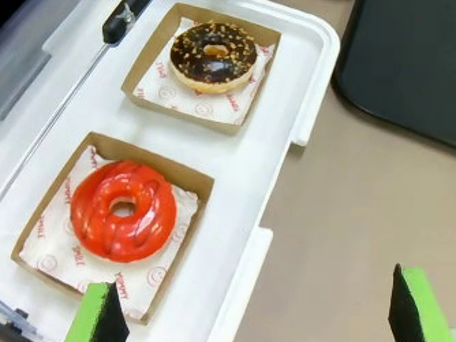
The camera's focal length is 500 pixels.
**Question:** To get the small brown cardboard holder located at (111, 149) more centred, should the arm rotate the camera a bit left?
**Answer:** yes

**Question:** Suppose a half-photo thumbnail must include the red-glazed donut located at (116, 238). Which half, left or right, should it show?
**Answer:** left

